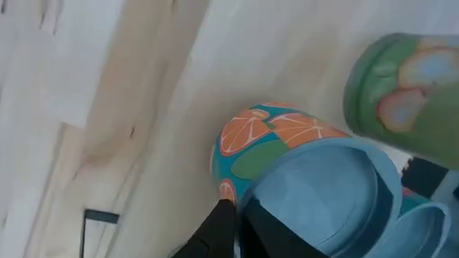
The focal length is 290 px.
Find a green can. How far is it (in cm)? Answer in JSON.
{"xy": [416, 97], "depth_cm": 14.6}
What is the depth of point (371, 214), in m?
0.135
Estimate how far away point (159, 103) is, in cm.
29.9
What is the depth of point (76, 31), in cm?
24.8
